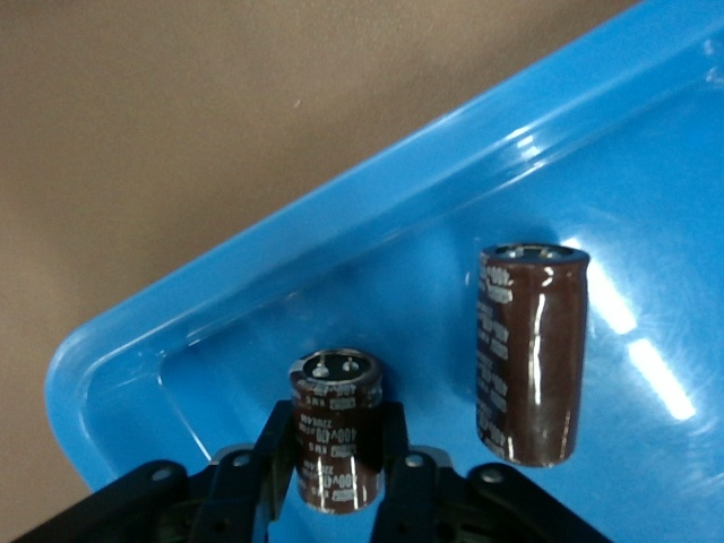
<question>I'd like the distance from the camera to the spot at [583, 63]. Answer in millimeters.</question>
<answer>96mm</answer>
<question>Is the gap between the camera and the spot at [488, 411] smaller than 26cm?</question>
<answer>yes</answer>
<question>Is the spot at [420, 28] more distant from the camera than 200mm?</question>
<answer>no</answer>
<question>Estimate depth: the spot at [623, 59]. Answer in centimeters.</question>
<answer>9.5cm</answer>
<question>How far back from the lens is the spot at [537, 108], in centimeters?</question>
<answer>10.0cm</answer>
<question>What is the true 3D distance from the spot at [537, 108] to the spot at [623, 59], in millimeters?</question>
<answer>20mm</answer>
